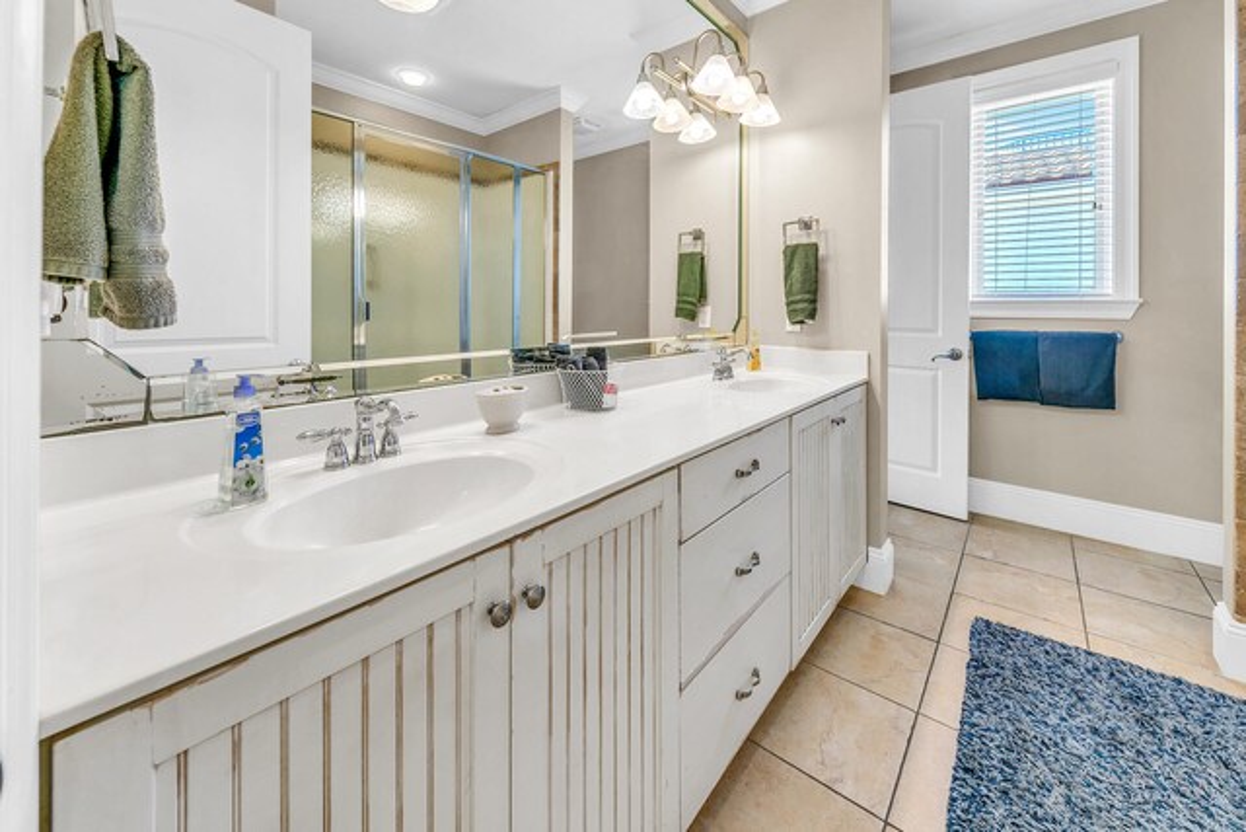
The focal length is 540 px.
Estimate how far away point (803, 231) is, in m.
2.145
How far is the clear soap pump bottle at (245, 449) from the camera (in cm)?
76.2
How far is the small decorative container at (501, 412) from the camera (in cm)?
117.0
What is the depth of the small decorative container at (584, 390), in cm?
143.1
